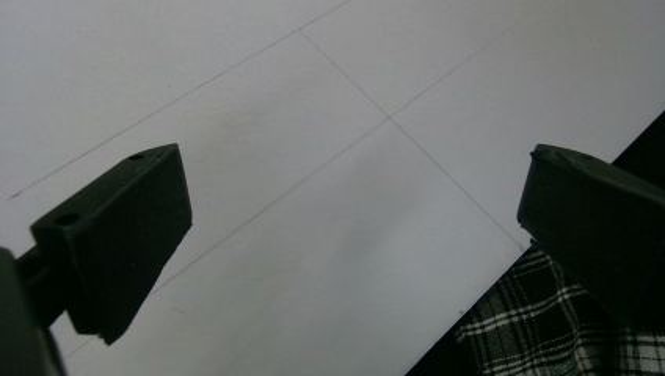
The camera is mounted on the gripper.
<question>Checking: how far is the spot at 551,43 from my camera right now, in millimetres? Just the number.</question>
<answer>239</answer>
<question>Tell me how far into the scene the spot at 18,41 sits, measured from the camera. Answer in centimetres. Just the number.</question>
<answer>22.5</answer>
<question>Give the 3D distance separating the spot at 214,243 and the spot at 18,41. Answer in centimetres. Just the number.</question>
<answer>19.9</answer>
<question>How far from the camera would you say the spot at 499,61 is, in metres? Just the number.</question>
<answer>0.231</answer>
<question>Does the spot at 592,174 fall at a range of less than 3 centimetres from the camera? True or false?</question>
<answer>False.</answer>
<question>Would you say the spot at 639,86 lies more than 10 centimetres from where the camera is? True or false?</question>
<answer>True.</answer>
